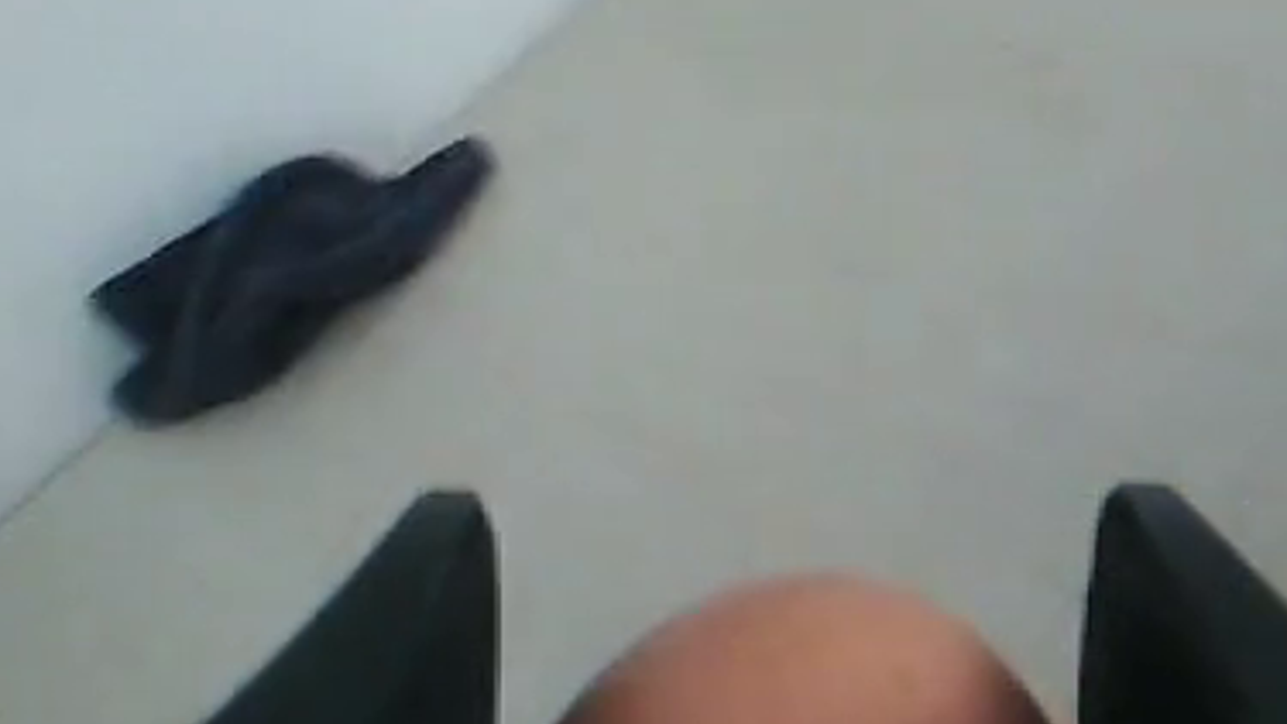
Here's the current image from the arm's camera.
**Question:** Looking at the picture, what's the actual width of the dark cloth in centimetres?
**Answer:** 8.0 cm.

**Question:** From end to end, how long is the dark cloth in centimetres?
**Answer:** 20.2 cm.

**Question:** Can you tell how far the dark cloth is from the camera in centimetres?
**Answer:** 76.7 cm.

